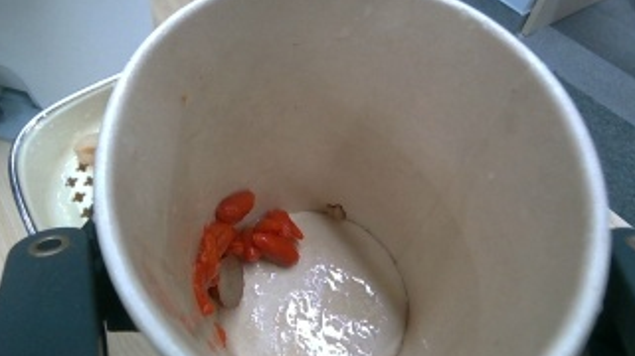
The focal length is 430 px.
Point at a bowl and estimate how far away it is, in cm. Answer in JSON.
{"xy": [327, 88], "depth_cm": 12.2}
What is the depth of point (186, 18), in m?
0.082
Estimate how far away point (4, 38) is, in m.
0.340
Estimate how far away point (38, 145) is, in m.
0.255
